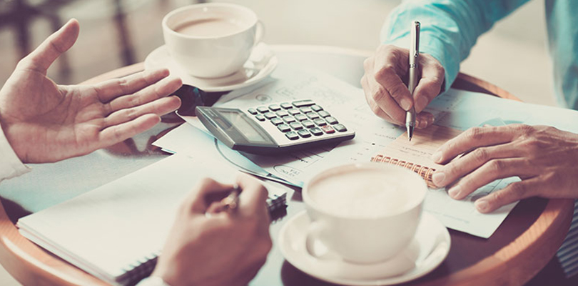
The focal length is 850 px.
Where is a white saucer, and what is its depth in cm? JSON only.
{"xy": [227, 83], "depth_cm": 104.4}
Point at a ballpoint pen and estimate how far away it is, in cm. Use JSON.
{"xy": [412, 76], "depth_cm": 93.1}
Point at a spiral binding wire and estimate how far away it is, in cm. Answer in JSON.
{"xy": [409, 166], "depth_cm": 84.1}
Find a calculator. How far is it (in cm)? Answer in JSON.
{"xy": [274, 126], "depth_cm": 91.4}
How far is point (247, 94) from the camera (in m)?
1.04
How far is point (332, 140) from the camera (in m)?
0.90
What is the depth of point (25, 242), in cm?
77.4
